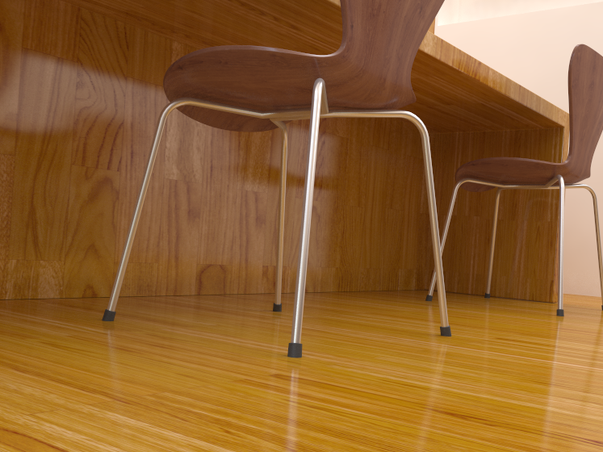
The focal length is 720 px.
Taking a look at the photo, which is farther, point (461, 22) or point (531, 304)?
point (461, 22)

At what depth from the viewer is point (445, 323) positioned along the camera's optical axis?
1.18 m

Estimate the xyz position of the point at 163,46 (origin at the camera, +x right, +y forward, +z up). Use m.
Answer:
(-0.30, 1.54, 0.39)

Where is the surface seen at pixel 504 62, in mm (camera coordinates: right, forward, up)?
(905, 3217, 727)

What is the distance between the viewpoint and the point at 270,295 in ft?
5.85

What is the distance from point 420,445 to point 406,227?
6.36 ft

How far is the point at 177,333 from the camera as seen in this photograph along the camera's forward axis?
3.24ft

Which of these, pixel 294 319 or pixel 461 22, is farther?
pixel 461 22

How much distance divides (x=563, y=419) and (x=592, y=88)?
1480mm

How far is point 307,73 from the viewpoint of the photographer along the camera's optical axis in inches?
38.4

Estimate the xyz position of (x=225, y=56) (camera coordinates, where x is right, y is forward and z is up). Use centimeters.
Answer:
(-10, 98, 23)

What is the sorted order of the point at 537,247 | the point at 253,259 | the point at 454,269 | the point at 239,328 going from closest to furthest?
the point at 239,328
the point at 253,259
the point at 537,247
the point at 454,269

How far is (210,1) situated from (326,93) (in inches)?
15.0

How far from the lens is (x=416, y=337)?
113 centimetres

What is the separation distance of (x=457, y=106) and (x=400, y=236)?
51cm

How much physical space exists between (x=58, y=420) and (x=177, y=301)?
97 centimetres

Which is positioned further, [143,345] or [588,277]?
[588,277]

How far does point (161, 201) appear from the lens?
5.10 feet

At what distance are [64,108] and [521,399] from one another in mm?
1012

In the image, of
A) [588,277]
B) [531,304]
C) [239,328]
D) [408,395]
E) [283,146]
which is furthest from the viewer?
[588,277]

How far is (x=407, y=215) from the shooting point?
2417 mm

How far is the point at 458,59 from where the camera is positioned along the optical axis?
166 cm

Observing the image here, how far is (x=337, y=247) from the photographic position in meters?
2.09
